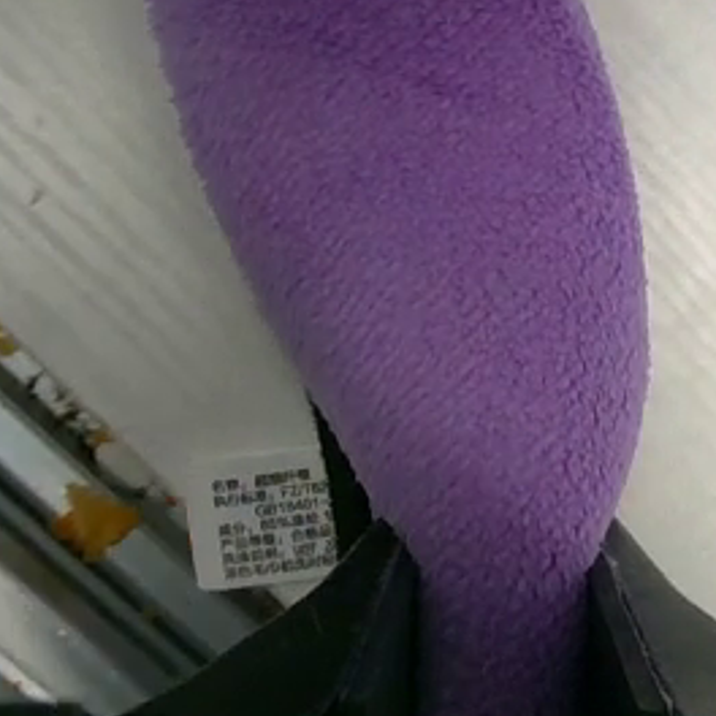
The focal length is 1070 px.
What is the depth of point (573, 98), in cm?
13.3
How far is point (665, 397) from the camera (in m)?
0.17
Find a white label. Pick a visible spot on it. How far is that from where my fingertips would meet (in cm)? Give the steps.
Where the fingertips would meet: pixel (502, 533), depth ≈ 14.9 cm
White label: pixel (259, 508), depth ≈ 16.5 cm
Forward = object depth - fingertip depth = 16.5 - 14.9 = 1.6 cm
Right of the fingertips ≈ -3.8 cm
Down from the fingertips ≈ -0.2 cm
Distance = √(forward² + right² + down²) = √(1.6² + (-3.8)² + (-0.2)²) = 4.1 cm
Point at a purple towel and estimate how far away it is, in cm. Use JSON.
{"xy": [397, 104], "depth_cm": 12.7}
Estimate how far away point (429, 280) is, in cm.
12.5
